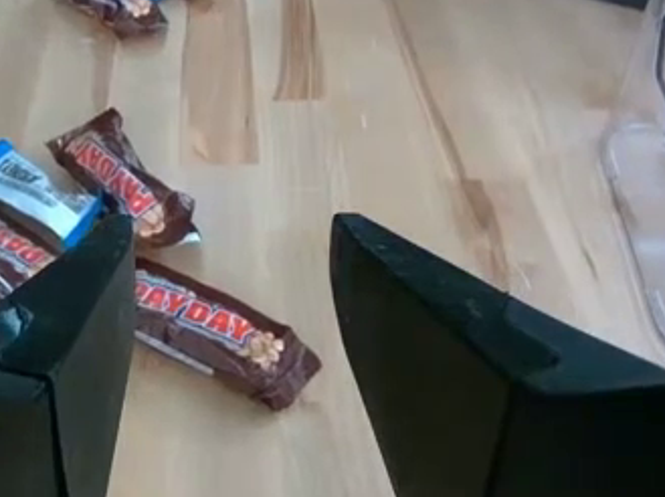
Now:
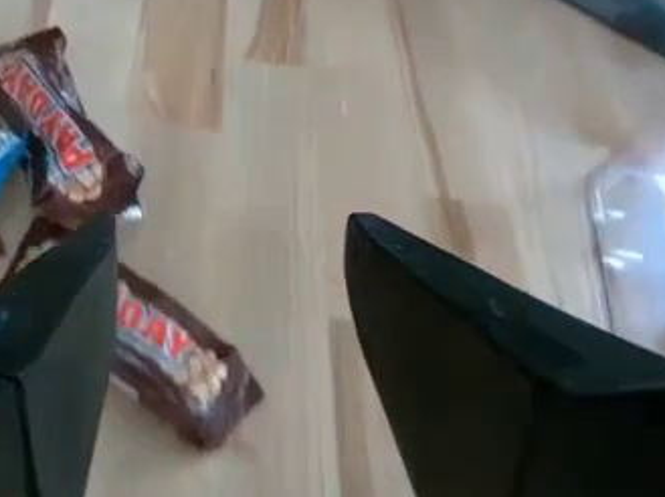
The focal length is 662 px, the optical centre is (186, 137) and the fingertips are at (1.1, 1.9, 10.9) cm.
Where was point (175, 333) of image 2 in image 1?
[237, 321]
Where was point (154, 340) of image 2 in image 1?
[219, 328]
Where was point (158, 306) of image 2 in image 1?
[221, 303]
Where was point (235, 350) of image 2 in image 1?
[289, 329]
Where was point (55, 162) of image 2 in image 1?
[125, 210]
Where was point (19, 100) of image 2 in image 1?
[91, 168]
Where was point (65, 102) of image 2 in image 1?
[126, 162]
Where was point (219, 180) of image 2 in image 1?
[262, 201]
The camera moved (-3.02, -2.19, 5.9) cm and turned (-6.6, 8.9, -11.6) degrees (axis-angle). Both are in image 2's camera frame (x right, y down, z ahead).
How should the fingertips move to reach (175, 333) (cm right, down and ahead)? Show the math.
In image 1: (237, 321)
Lens distortion: small
Without the rotation = (237, 321) rotated by (6.6, -8.9, 11.6) degrees = (105, 238)
Disparity in y = 238 - 333 = -95 px
Pixels from centre = 238 - 137 = 101 px
Depth = (focal length * move down - pixels from centre * move ahead) / disparity = (662 * (-2.19) - 101 * 5.9) / (-95) = (-1449.78 - 595.9) / (-95) = -2045.68 / (-95) = 21.5 cm
Right of the camera = (x - centre x) * depth / focal length = (175 - 186) * 21.5 / 662 = -0.4 cm
Down from the camera = (y - centre y) * depth / focal length = (333 - 137) * 21.5 / 662 = 6.4 cm
Offset = (right, down, depth) - fingertips = (-0.4, 6.4, 21.5) - (1.1, 1.9, 10.9) = (-1.5, 4.5, 10.6) cm
Is that point where the fingertips would close? no
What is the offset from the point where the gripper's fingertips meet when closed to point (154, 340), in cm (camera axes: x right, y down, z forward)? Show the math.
In image 1: (219, 328)
Lens distortion: small
Without the rotation = (219, 328) rotated by (6.6, -8.9, 11.6) degrees = (86, 242)
Disparity in y = 242 - 340 = -98 px
Pixels from centre = 242 - 137 = 105 px
Depth = (focal length * move down - pixels from centre * move ahead) / disparity = (662 * (-2.19) - 105 * 5.9) / (-98) = (-1449.78 - 619.5) / (-98) = -2069.28 / (-98) = 21.1 cm
Right of the camera = (x - centre x) * depth / focal length = (154 - 186) * 21.1 / 662 = -1.0 cm
Down from the camera = (y - centre y) * depth / focal length = (340 - 137) * 21.1 / 662 = 6.5 cm
Offset = (right, down, depth) - fingertips = (-1.0, 6.5, 21.1) - (1.1, 1.9, 10.9) = (-2.1, 4.6, 10.2) cm
Is that point where the fingertips would close? no
